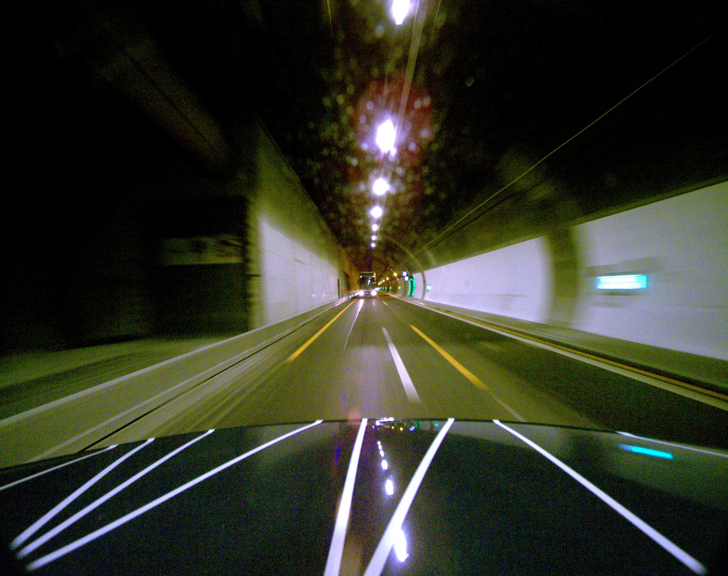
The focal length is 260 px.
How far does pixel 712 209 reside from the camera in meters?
4.43

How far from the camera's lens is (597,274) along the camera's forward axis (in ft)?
22.4

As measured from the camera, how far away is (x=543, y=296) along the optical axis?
896 cm

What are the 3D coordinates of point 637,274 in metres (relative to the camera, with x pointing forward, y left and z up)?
(5.82, -6.21, 0.37)

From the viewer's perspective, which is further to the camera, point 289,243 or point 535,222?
point 289,243

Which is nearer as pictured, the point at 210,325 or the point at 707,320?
the point at 707,320

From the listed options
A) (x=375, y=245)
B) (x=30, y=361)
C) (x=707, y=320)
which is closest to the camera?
(x=707, y=320)

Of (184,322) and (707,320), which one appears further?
(184,322)

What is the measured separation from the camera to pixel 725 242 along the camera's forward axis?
4359 mm

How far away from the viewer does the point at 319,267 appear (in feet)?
65.5

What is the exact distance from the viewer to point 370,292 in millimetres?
40138

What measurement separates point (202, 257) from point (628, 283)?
12.6m

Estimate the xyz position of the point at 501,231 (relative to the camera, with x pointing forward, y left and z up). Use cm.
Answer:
(1058, -564, 245)

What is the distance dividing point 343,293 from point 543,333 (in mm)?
30747

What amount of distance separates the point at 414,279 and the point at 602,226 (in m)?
27.5

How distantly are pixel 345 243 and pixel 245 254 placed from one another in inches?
1101

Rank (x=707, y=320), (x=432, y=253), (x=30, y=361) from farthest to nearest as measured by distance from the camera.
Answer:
1. (x=432, y=253)
2. (x=30, y=361)
3. (x=707, y=320)

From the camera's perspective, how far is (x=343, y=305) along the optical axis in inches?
971

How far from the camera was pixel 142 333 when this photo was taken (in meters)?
9.28

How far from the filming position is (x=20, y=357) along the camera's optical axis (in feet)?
23.4

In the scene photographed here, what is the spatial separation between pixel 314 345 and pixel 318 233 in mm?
14003

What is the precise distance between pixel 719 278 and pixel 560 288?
12.2 ft

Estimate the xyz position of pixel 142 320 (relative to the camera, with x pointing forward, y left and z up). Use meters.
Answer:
(9.29, 8.11, -1.06)
